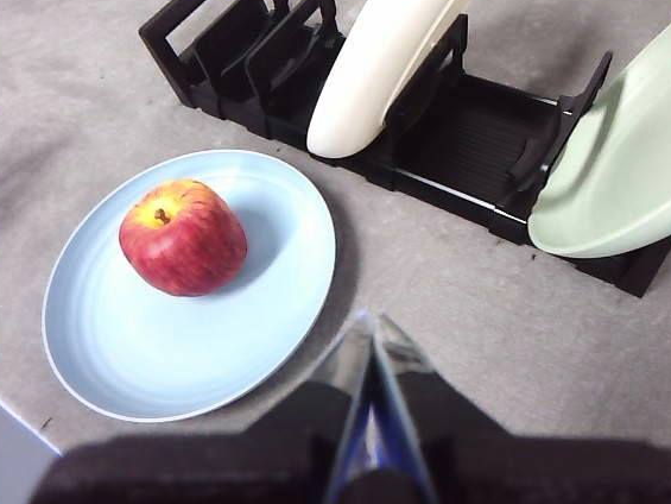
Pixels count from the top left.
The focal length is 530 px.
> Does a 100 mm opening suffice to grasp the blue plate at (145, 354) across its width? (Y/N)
N
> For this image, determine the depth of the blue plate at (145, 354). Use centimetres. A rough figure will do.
approximately 35 cm
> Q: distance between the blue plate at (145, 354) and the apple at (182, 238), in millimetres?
approximately 89 mm
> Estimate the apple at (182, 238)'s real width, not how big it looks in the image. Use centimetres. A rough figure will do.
approximately 7 cm
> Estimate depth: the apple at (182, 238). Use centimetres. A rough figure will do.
approximately 31 cm
